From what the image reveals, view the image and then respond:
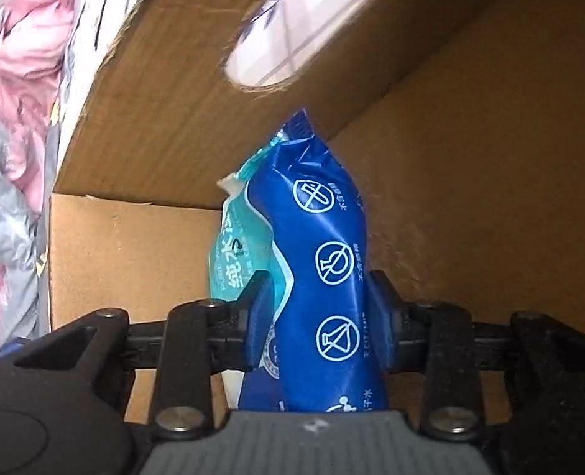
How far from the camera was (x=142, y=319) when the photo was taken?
0.20m

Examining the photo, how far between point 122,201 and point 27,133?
3.078ft

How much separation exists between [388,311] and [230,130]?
0.11 m

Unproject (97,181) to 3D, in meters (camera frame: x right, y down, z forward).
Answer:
(-0.089, -0.023, 0.198)

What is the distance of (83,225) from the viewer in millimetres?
203

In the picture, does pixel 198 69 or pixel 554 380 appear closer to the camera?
pixel 554 380

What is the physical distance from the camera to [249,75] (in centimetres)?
15.6

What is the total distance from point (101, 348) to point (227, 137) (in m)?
0.12

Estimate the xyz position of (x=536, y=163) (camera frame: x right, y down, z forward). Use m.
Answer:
(0.072, -0.020, 0.123)

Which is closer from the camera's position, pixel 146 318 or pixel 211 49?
pixel 211 49

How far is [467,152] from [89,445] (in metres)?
0.14

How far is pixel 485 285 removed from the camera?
13.7 centimetres

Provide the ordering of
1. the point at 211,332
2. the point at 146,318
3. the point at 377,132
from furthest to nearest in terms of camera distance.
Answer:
the point at 146,318 > the point at 377,132 > the point at 211,332

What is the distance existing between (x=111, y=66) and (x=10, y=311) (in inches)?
42.09

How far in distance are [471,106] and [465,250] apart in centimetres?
4.8

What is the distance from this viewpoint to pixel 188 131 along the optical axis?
7.05 inches

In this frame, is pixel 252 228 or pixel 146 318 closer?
pixel 252 228

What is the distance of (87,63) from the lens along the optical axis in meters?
0.60

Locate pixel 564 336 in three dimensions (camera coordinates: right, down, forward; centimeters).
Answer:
(4.9, 2.0, 7.4)

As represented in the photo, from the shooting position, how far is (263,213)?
14.1cm

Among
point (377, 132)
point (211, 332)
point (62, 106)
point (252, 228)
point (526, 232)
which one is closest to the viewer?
point (211, 332)

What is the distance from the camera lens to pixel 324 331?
12.3 centimetres

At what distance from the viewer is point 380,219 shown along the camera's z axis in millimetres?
175
